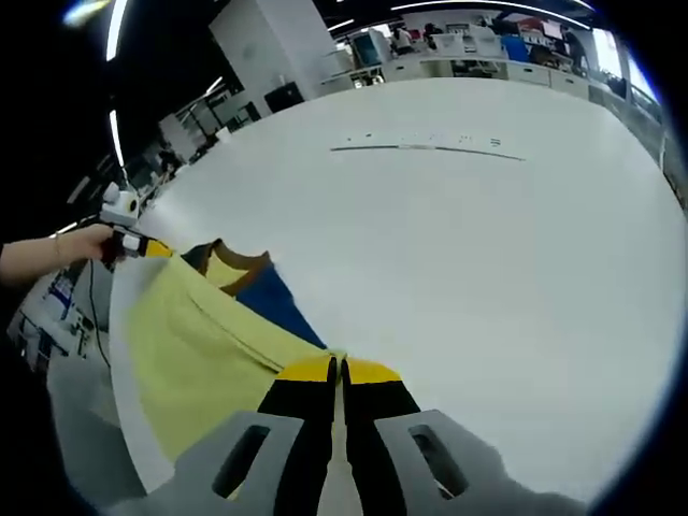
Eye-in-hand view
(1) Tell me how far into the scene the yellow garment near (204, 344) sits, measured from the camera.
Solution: In this image, the depth of the yellow garment near (204, 344) is roughly 16.4 cm.
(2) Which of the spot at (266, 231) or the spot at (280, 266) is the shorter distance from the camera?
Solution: In the comparison between the spot at (266, 231) and the spot at (280, 266), the closer to the camera is the spot at (280, 266).
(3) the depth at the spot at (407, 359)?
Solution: The camera sees the spot at (407, 359) at a depth of 12.0 cm.
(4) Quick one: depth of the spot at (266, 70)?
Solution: The scene depth at the spot at (266, 70) is 202.4 cm.
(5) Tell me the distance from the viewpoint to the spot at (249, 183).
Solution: The image puts the spot at (249, 183) at a depth of 40.2 cm.
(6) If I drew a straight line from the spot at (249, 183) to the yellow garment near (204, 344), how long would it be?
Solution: In the real scene, the spot at (249, 183) and the yellow garment near (204, 344) are separated by 33.0 cm, point to point.
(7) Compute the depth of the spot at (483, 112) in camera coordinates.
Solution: The z-distance from the camera to the spot at (483, 112) is 28.5 cm.
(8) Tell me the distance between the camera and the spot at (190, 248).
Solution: The distance between the lens and the spot at (190, 248) is 33.5 cm.
